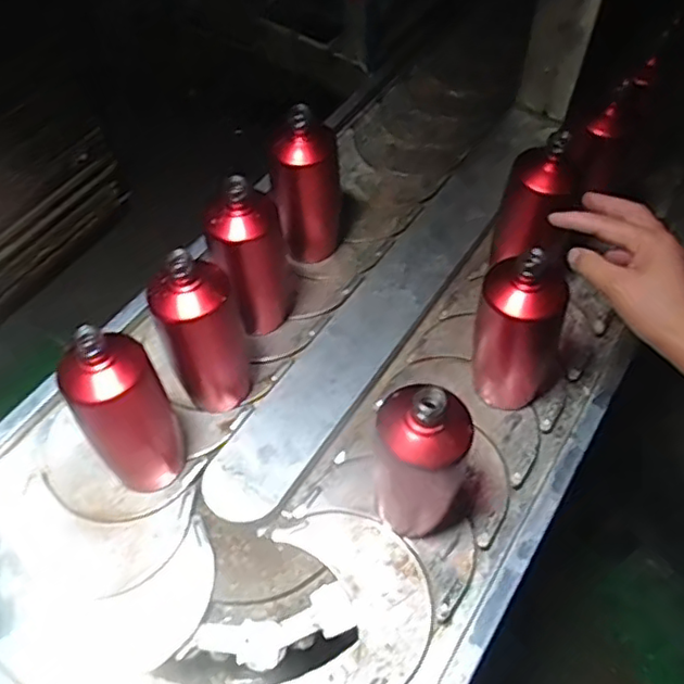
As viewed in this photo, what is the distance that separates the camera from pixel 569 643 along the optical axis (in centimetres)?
121.7

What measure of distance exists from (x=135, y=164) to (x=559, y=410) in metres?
1.27

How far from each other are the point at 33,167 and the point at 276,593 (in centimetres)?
126.6

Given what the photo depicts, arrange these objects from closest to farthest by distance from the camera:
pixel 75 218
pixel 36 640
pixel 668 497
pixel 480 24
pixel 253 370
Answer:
pixel 36 640 < pixel 253 370 < pixel 480 24 < pixel 668 497 < pixel 75 218

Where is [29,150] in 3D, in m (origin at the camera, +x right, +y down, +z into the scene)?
(-0.705, -0.433, 1.497)

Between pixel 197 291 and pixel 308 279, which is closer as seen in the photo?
pixel 197 291

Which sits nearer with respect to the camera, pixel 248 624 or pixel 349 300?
pixel 248 624

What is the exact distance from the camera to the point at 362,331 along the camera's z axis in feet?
2.56

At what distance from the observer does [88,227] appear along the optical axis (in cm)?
164.8

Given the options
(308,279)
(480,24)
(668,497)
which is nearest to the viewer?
(308,279)

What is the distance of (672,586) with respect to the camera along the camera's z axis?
4.009ft

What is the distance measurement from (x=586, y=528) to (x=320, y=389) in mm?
821

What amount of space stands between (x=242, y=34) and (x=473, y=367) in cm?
87.9

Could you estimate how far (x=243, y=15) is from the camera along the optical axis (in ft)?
4.05

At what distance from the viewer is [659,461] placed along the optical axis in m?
1.29

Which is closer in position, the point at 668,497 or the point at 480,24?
the point at 480,24

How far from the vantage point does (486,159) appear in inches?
36.54

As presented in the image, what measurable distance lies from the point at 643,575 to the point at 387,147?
0.92 metres

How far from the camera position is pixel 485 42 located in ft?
3.60

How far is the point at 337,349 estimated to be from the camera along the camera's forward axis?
30.26 inches

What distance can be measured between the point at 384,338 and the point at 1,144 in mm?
1140

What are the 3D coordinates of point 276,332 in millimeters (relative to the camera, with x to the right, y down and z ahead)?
(-78, -11, 792)

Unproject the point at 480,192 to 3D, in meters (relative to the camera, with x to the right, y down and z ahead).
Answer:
(0.185, -0.199, 0.886)
